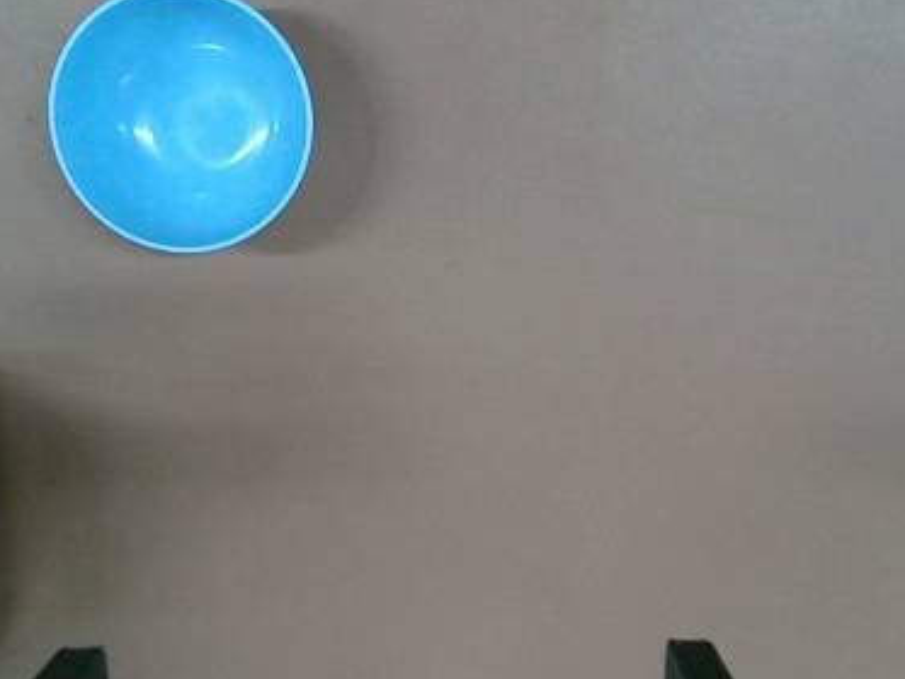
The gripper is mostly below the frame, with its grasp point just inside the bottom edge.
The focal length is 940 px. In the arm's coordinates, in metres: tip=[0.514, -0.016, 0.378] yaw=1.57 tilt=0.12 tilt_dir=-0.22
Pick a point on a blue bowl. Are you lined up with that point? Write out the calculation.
Blue bowl: at (183, 115)
Going straight down, the gripper lands at: (451, 275)
Gap right in the picture ≈ -0.147 m
Gap up in the picture ≈ 0.094 m
Picture right, in the arm's axes = (cos(yaw), sin(yaw)) = (cos(1.57), sin(1.57)) = (0.001, 1.000)
Picture up, in the arm's axes = (-sin(yaw), cos(yaw)) = (-1.000, 0.001)
Move = gap right × picture right + gap up × picture up = -0.147 × (0.001, 1.000) + 0.094 × (-1.000, 0.001) = (-0.094, -0.147) m
New position = tip + move = (0.514, -0.016) + (-0.094, -0.147) = (0.420, -0.163) m
Length of the move = √((-0.094)² + (-0.147)²) = 0.174 m
Lined up (within 0.02 m)? 0.174 ≥ 0.02, so no
